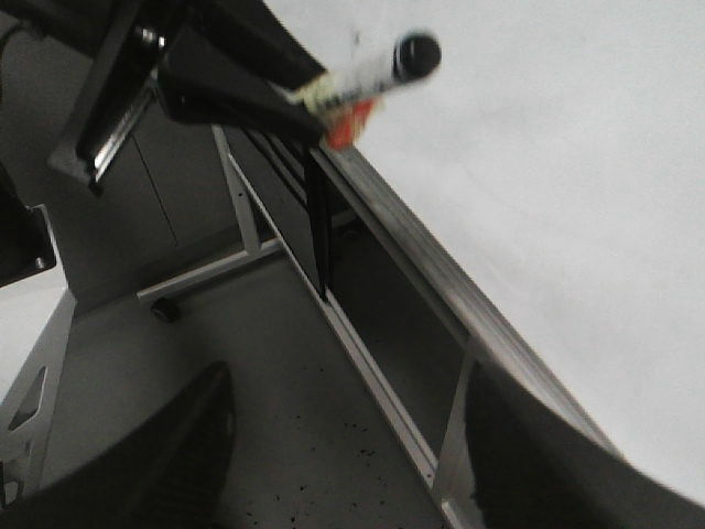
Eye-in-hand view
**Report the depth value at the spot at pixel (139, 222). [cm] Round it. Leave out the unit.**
125

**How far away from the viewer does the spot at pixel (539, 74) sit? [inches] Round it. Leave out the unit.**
12

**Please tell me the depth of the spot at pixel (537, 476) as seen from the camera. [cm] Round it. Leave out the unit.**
8

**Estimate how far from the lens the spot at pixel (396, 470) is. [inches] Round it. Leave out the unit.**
41

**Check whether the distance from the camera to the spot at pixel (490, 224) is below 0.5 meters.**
Yep.

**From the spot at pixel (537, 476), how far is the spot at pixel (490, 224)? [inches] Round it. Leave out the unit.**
9

